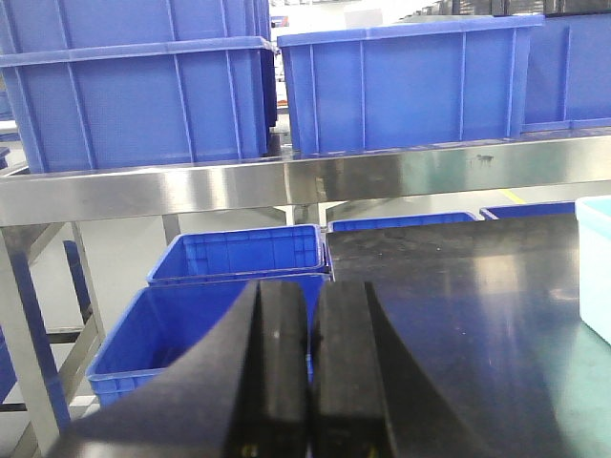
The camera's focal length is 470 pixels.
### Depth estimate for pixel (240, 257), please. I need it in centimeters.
143.5

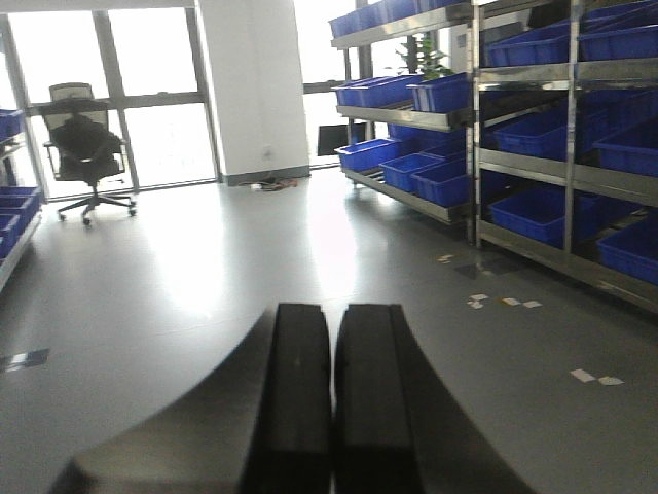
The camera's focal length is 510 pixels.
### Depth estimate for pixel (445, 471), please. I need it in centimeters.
6.7

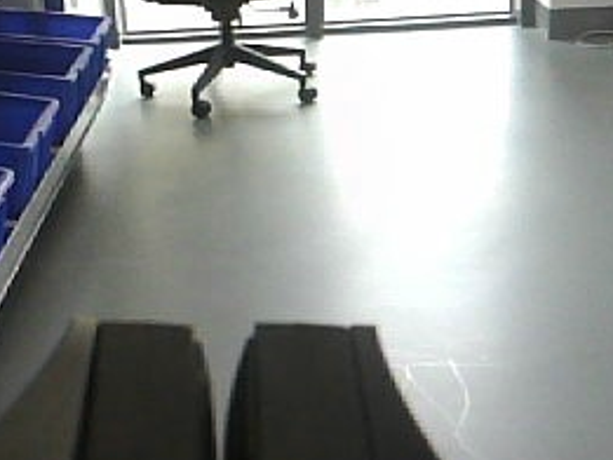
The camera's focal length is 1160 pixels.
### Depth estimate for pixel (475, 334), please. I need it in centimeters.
220.0

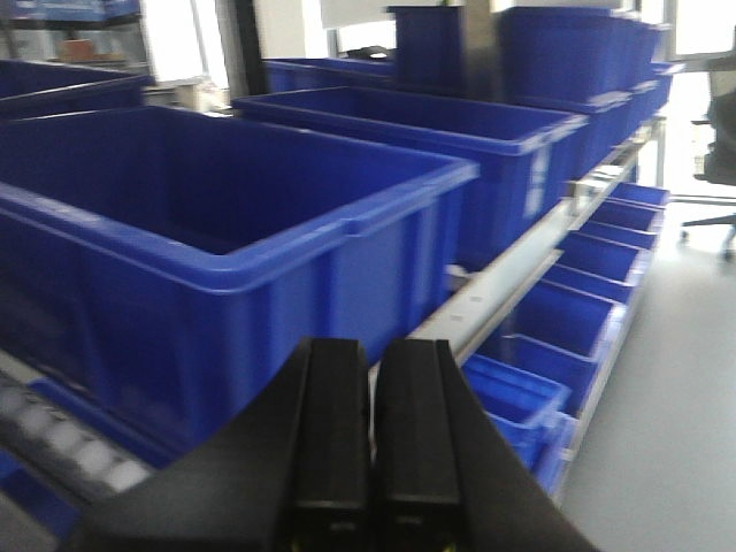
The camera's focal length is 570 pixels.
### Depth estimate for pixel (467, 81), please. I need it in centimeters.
106.5

